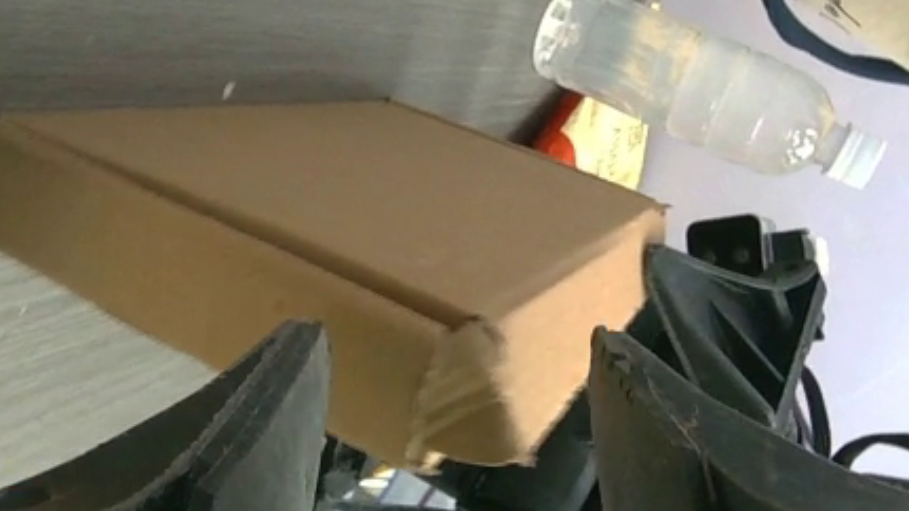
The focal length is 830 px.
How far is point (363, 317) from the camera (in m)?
0.16
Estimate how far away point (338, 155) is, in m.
0.25
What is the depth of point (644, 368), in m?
0.12
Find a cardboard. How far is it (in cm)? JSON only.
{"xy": [460, 262], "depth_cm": 18.3}
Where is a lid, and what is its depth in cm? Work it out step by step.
Position in the image: (859, 157)
Endpoints: (843, 182), (867, 134)
Span in pixels = sqrt((867 - 843)^2 + (182 - 134)^2) = 54 px
True span ≈ 2.8 cm
Depth = focal length * true span / span in pixels = 830 * 2.8 / 54 = 43.0 cm
